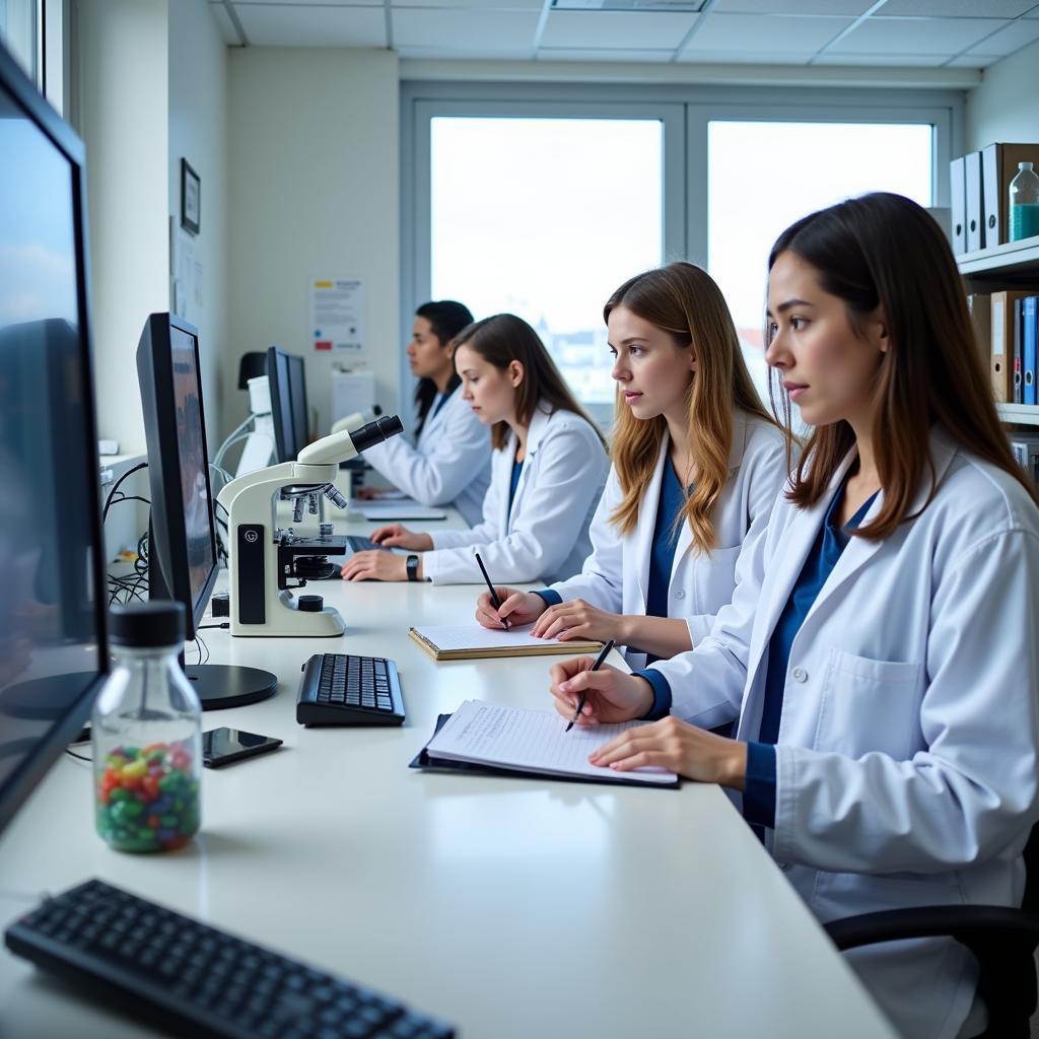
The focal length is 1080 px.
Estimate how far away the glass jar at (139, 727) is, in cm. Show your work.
Opposite edges: (147, 602), (146, 855)
Real size ≈ 18.9 cm
Size in the image = √((147 − 146)² + (855 − 602)²) = 253 px
Distance from the camera = focal length × real size / size in the image = 1080 × 18.9 / 253 = 80.7 cm
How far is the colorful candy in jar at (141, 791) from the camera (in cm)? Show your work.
Opposite edges: (150, 744), (150, 854)
Real size ≈ 8.4 cm
Size in the image = 854 − 744 = 110 px
Distance from the camera = focal length × real size / size in the image = 1080 × 8.4 / 110 = 82.5 cm
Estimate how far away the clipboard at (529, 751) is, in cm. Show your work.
Opposite edges: (411, 763), (679, 786)
Real size ≈ 25.6 cm
Size in the image = √((679 − 411)² + (786 − 763)²) = 269 px
Distance from the camera = focal length × real size / size in the image = 1080 × 25.6 / 269 = 102.8 cm
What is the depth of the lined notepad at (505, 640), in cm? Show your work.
Opposite edges: (424, 650), (601, 643)
Real size ≈ 26.0 cm
Size in the image = √((601 − 424)² + (650 − 643)²) = 177 px
Distance from the camera = focal length × real size / size in the image = 1080 × 26.0 / 177 = 158.6 cm
